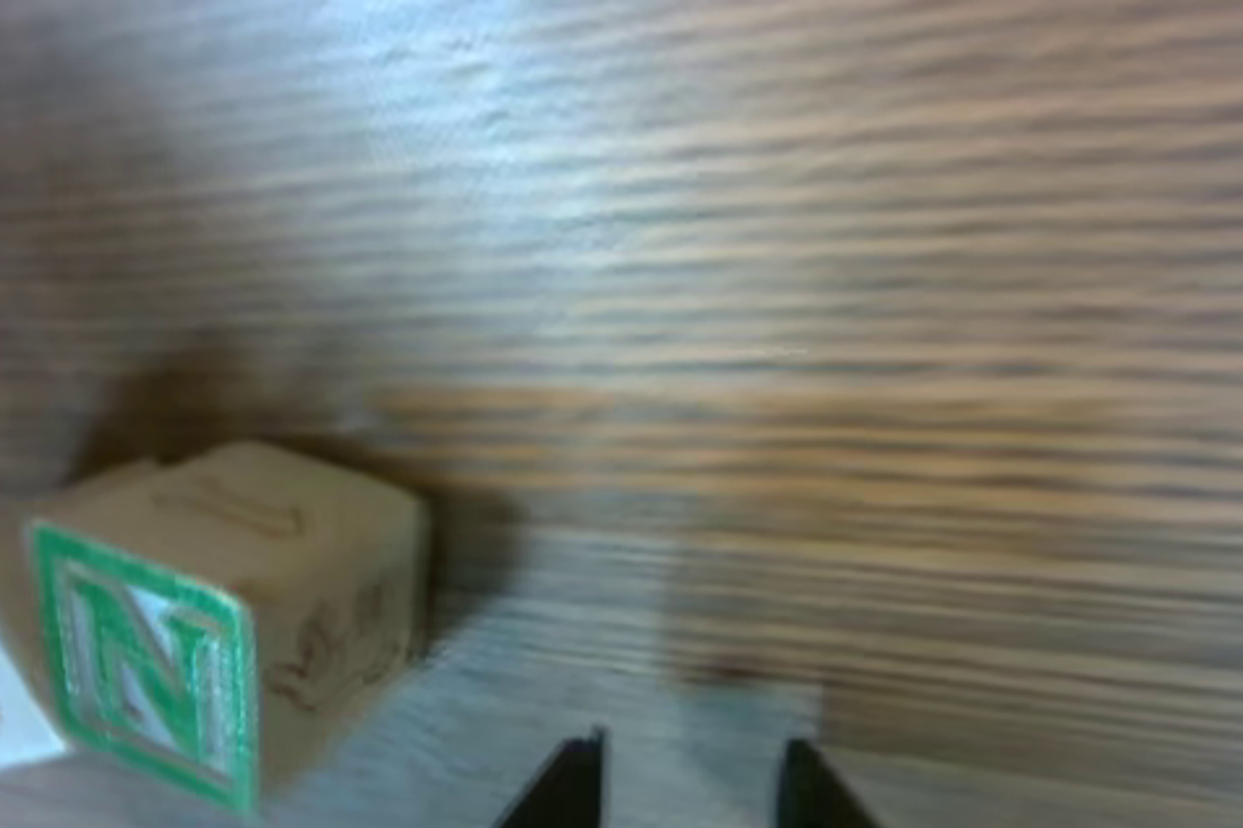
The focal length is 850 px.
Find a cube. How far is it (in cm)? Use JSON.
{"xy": [231, 575], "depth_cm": 8.2}
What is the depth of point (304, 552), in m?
0.089
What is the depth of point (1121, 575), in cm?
8.3
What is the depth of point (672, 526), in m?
0.097
